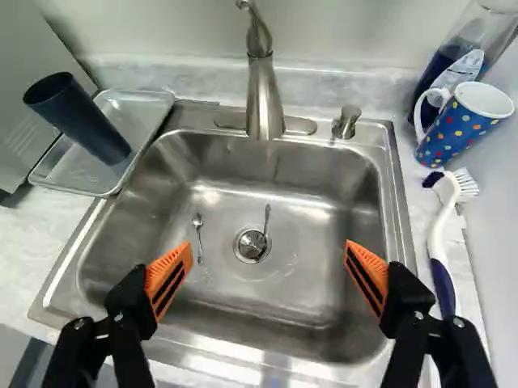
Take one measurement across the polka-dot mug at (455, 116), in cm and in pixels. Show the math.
True size ~ 10.9 cm
Edges: (436, 88), (473, 143)
Size in pixels = sqrt((473 - 436)**2 + (143 - 88)**2) = 66 px
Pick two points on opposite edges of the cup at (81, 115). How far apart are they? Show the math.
True size ~ 7.8 cm
Edges: (67, 135), (93, 102)
Size in pixels = sqrt((93 - 67)**2 + (135 - 102)**2) = 42 px
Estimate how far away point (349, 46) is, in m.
0.40
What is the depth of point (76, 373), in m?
0.08
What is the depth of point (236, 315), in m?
0.45
